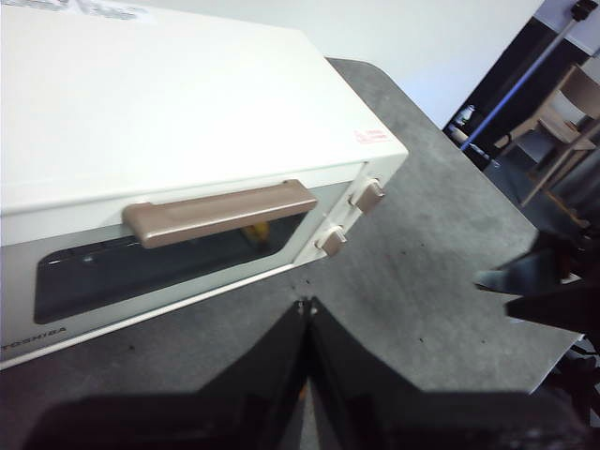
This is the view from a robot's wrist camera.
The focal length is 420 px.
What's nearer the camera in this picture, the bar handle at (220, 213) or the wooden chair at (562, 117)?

Going with the bar handle.

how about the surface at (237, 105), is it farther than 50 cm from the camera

Nope.

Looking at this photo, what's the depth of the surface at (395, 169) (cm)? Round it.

The camera is 43 cm from the surface at (395, 169).

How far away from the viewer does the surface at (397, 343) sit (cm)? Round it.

53 cm, roughly.

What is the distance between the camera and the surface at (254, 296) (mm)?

I'd say 483 mm.

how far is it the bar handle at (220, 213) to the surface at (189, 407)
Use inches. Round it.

Approximately 9 in.

